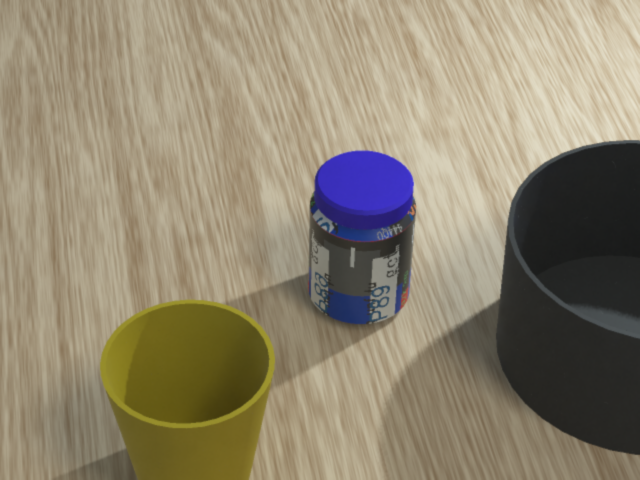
Query: Which one is closer to the lens, pixel 291,110 or the cup seen at 189,385, in this image?
Result: I'd say the cup seen at 189,385.
Query: Does the gap between the lens and the jar seen at 361,237 exceed 43 centimetres? (yes/no)
Result: yes
Query: Guess how far pixel 596,205 is from the lens.
Result: It's 93.5 centimetres away.
Query: Let me know the depth of pixel 555,461.
Result: I'd estimate 84.5 centimetres.
Query: I need the actual distance from pixel 543,264 to pixel 171,393, not the on-screen one.
Result: About 26.0 centimetres.
Query: Quick one: depth of pixel 543,264?
Result: Estimated at 94.8 centimetres.
Query: What's the camera depth reading for pixel 171,393?
Result: Approximately 83.8 centimetres.
